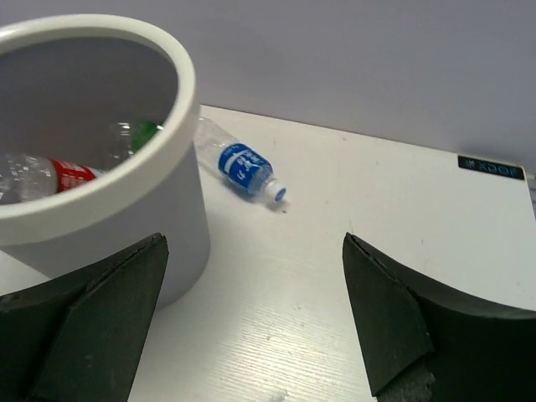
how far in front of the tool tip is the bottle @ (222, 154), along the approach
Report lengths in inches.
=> 12in
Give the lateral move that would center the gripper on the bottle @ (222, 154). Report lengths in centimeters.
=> left: 7cm
